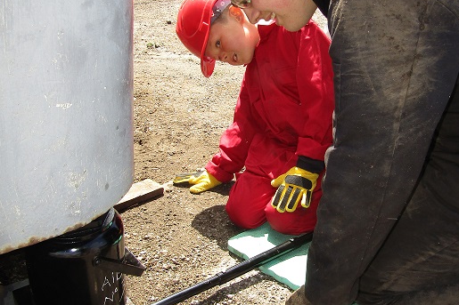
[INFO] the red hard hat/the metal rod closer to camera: metal rod
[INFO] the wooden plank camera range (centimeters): 221
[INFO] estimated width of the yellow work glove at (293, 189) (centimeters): 12
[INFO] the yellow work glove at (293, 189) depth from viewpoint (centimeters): 203
